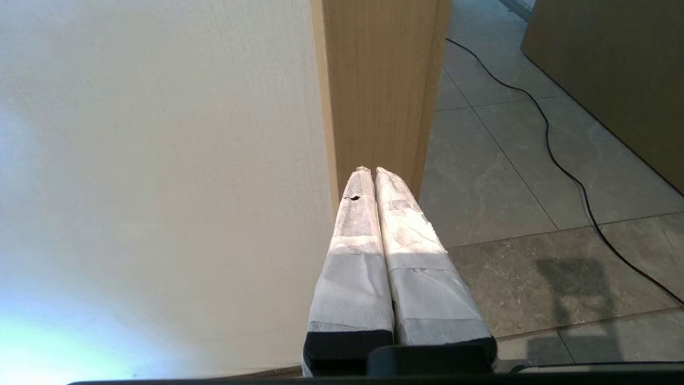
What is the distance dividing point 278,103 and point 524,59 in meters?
1.697

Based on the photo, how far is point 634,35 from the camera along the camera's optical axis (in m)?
1.080

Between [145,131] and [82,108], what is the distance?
0.042 m

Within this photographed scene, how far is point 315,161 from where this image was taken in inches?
12.51

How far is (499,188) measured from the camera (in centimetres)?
105.4

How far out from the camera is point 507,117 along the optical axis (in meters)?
1.304

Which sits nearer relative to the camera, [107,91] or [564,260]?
[107,91]

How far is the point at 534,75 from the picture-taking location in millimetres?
1502

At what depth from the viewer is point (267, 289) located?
0.467 metres

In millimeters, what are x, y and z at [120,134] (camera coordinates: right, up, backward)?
(-173, 45, -275)

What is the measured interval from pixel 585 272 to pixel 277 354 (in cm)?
74.9

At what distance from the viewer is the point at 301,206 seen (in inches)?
14.09

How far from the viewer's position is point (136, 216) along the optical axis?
0.344m

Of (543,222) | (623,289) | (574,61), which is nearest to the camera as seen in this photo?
(623,289)

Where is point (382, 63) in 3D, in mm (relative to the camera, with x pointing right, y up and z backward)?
(28, 89, -245)

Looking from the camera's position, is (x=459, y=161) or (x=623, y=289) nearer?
(x=623, y=289)

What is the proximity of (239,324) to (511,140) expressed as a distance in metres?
1.071

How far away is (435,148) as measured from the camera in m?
1.194

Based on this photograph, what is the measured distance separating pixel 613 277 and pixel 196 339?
3.052ft

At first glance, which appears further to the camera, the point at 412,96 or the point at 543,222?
the point at 543,222

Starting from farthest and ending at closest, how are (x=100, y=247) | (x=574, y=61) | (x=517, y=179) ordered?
(x=574, y=61) → (x=517, y=179) → (x=100, y=247)

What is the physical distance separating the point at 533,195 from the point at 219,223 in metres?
0.959

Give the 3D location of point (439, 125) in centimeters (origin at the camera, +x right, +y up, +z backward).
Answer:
(35.6, 24.1, -128.1)
